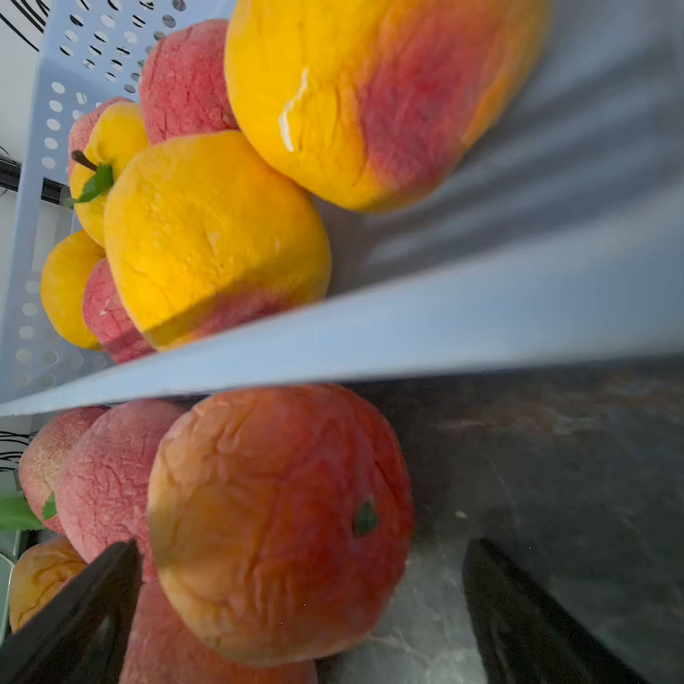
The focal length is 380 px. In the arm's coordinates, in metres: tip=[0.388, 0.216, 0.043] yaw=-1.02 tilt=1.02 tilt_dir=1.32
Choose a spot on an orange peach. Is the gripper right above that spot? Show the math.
Orange peach: pixel (276, 503)
Spot straight below the gripper: (305, 558)
Gap right in the picture ≈ 0.016 m (measured parallel to the ground, though from here the point appears left of the landing spot)
Gap up in the picture ≈ 0.017 m
Picture right, in the arm's axes = (cos(yaw), sin(yaw)) = (cos(-1.02), sin(-1.02)) = (0.523, -0.852)
Picture up, in the arm's axes = (-sin(yaw), cos(yaw)) = (0.852, 0.523)
Move = gap right * picture right + gap up * picture up = 0.016 * (0.523, -0.852) + 0.017 * (0.852, 0.523) = (0.023, -0.005) m
Target = tip + move = (0.388, 0.216) + (0.023, -0.005) = (0.411, 0.211) m
Distance to move = sqrt(0.023^2 + (-0.005)^2) = 0.024 m
Lined up (within 0.02 m)? 0.024 >= 0.02, so no
